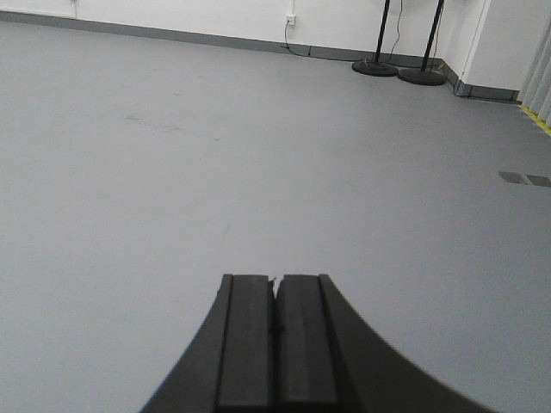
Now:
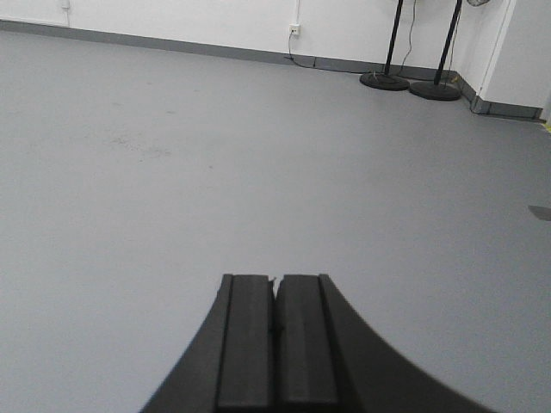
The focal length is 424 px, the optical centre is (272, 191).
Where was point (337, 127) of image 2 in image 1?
[330, 108]
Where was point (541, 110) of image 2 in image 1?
[517, 92]
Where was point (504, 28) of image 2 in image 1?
[483, 17]
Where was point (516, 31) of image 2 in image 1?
[495, 19]
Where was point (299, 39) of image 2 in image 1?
[294, 29]
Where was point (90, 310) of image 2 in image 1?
[122, 247]
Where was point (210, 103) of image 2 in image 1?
[213, 87]
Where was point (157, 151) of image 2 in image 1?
[168, 126]
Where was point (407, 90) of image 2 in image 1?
[396, 76]
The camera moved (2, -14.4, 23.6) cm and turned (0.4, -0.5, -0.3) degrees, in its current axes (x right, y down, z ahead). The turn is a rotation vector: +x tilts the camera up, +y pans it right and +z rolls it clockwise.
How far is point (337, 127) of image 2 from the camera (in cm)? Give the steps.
Match in image 1: (330, 108)
Lens distortion: small
Without the rotation = (330, 108) rotated by (-0.4, 0.5, 0.3) degrees = (334, 111)
Parallax in y = 111 - 127 = -16 px
Pixels from centre = 111 - 191 = -80 px
Depth = (focal length * move down - pixels from centre * move ahead) / parallax = (424 * (-14.4) - (-80) * 23.6) / (-16) = (-6105.6 - (-1888)) / (-16) = -4217.6 / (-16) = 263.6 cm
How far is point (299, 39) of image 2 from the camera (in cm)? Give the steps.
Match in image 1: (294, 29)
Lens distortion: small
Without the rotation = (294, 29) rotated by (-0.4, 0.5, 0.3) degrees = (298, 32)
Parallax in y = 32 - 39 = -7 px, too small to triangulate
Depth by eye: about 369.8 cm
